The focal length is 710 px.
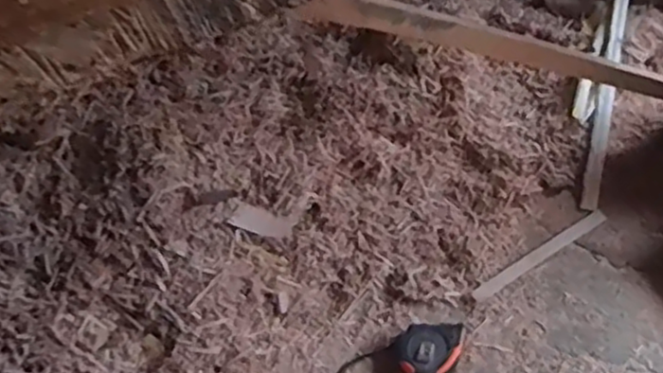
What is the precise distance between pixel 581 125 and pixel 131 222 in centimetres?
62.5

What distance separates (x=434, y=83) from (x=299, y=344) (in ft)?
1.358

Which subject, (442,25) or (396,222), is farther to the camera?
(396,222)

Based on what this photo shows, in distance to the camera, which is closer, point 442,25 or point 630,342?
point 442,25

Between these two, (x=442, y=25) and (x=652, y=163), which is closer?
(x=442, y=25)

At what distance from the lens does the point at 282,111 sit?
3.307 ft

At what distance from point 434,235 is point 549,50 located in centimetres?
30.0

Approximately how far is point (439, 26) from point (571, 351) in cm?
46.8

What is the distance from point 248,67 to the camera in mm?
1057

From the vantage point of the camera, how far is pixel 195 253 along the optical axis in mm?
901

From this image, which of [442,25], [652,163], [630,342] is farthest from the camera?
[652,163]

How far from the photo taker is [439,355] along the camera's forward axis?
2.894ft

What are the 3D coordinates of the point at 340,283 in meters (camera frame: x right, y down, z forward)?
(0.014, 0.130, 0.951)

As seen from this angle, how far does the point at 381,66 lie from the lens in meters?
1.050

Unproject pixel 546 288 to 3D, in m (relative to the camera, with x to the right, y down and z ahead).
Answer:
(0.294, 0.138, 0.934)

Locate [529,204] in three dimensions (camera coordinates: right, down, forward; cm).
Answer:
(28.4, 2.6, 99.3)

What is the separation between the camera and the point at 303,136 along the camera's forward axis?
38.70 inches

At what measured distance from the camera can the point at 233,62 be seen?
1.053 m

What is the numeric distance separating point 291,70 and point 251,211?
0.787 feet

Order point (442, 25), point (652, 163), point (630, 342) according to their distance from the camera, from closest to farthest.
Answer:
1. point (442, 25)
2. point (630, 342)
3. point (652, 163)

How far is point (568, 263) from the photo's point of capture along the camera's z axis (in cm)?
94.8

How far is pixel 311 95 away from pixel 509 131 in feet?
0.957

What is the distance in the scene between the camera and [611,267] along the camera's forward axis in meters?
0.937
